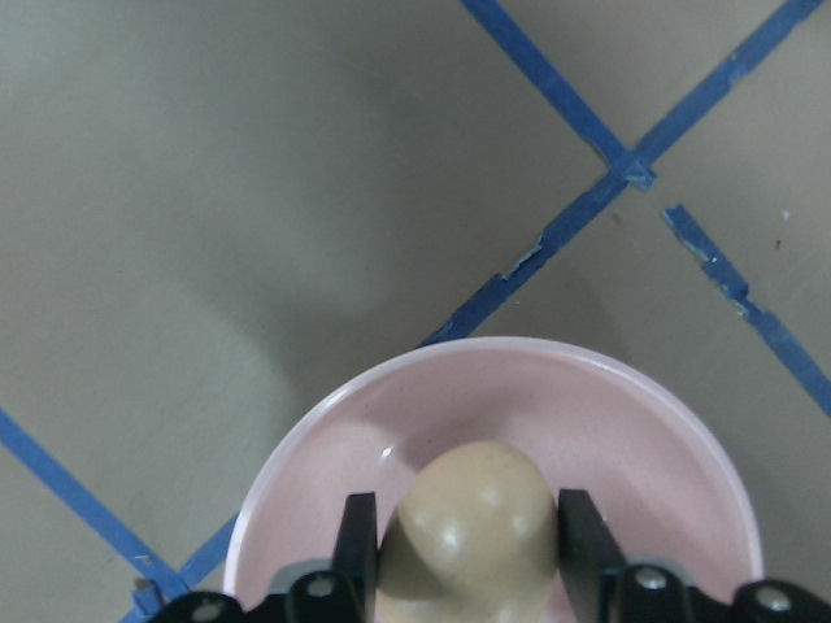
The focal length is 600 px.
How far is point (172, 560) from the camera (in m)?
0.232
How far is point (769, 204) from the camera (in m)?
0.231
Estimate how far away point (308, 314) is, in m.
0.227
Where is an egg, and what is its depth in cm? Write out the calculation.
Position in the image: (469, 545)
Edges: (386, 532), (556, 532)
Size in pixels = 556 - 386 = 170 px
Actual size ~ 4.3 cm
Distance = focal length * actual size / size in pixels = 600 * 4.3 / 170 = 15.2 cm
